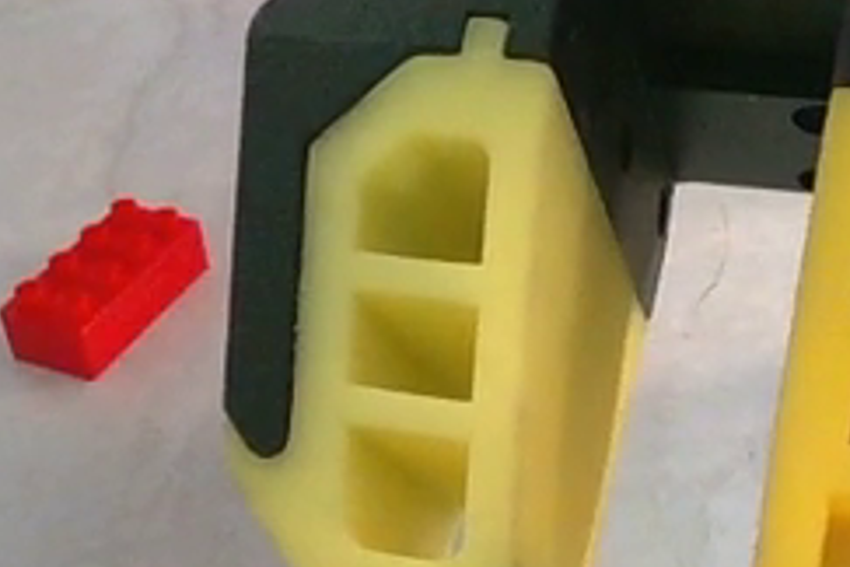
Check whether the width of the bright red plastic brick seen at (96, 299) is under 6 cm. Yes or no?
Yes
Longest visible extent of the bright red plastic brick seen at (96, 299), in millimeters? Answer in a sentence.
Measured along its longest side, the bright red plastic brick seen at (96, 299) is about 66 mm.
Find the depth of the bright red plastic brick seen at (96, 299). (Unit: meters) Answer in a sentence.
In this image, the depth of the bright red plastic brick seen at (96, 299) is roughly 0.416 m.
